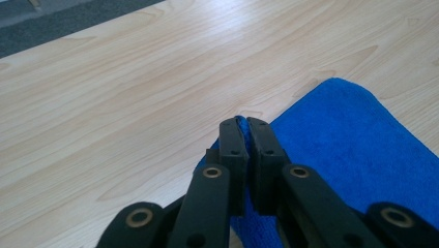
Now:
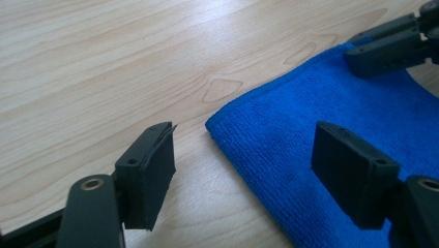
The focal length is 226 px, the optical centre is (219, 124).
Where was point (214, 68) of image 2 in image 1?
[242, 102]
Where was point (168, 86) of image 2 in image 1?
[210, 116]
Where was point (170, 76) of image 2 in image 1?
[211, 109]
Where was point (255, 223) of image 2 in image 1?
hidden
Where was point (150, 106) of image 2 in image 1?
[199, 131]
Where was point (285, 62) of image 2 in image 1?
[293, 96]
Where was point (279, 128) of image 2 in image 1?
[287, 148]
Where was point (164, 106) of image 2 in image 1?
[208, 131]
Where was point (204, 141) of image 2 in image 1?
hidden
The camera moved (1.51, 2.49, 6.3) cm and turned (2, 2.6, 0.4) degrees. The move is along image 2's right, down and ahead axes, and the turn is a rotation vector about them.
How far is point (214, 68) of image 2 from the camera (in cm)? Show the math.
In image 1: (242, 102)
Lens distortion: small
Corrected for the turn = (242, 102) rotated by (-2, -2.6, -0.4) degrees = (232, 110)
Disparity in y = 110 - 68 = 42 px
Pixels from centre = 110 - 124 = -14 px
Depth = (focal length * move down - pixels from centre * move ahead) / disparity = (226 * 2.49 - (-14) * 6.3) / 42 = (562.74 - (-88.2)) / 42 = 650.94 / 42 = 15.5 cm
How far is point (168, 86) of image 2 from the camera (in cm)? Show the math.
In image 1: (210, 116)
Lens distortion: small
Corrected for the turn = (210, 116) rotated by (-2, -2.6, -0.4) degrees = (200, 124)
Disparity in y = 124 - 86 = 38 px
Pixels from centre = 124 - 124 = 0 px
Depth = (focal length * move down - pixels from centre * move ahead) / disparity = (226 * 2.49 - 0 * 6.3) / 38 = (562.74 - 0) / 38 = 562.74 / 38 = 14.8 cm
